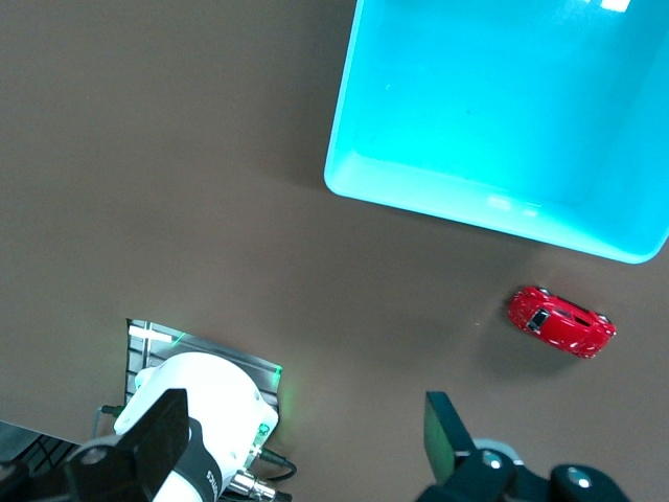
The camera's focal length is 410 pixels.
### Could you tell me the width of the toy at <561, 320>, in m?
0.047

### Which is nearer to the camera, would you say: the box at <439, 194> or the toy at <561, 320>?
box

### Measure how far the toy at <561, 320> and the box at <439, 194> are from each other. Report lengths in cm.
18.3

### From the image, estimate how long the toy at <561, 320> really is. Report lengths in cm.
10.1

